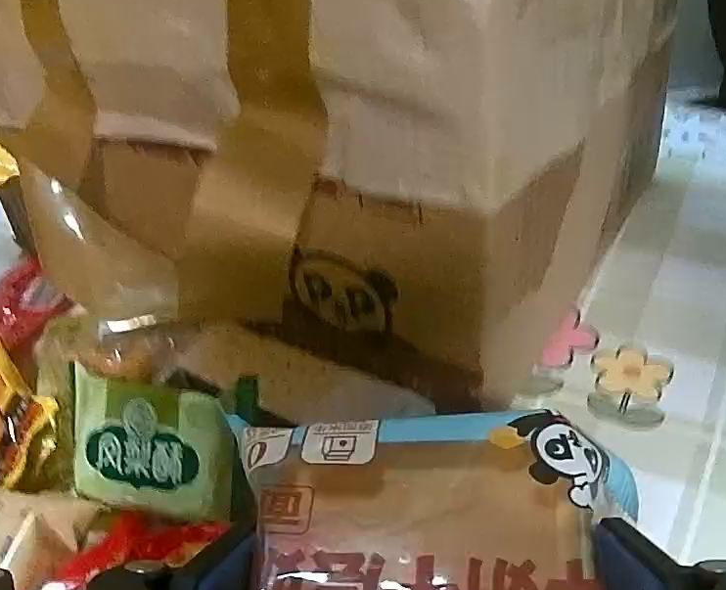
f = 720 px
Q: How far does the camera sit from point <544, 479>, in centimetres? Leave out the unit.
A: 12.3
Q: Point to an orange-yellow packet.
A: <6, 414>
Q: What distance is point <259, 45> from the camera at, in centimetres? Leave out the unit.
A: 18.2
Q: Give a pixel on a wrapped bread pack, and its distance along the optical axis in centimetres.
A: <423, 568>, 11.4 cm
